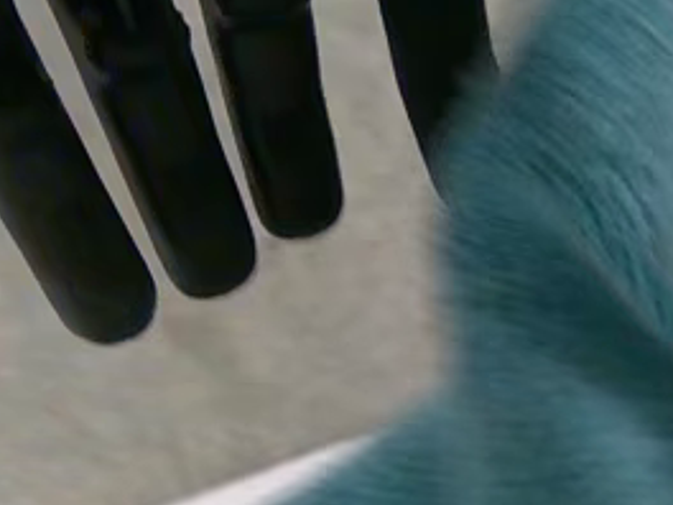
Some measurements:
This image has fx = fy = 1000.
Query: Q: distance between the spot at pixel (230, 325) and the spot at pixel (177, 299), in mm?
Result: ~41mm
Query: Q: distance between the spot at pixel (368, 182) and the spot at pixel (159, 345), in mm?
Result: ~193mm
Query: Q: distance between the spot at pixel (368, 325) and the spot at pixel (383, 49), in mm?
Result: ~201mm
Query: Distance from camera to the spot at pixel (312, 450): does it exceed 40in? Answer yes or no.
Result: No
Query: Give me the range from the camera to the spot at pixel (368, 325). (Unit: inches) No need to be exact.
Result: ~29in
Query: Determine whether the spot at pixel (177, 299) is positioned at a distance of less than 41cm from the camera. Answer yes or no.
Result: No
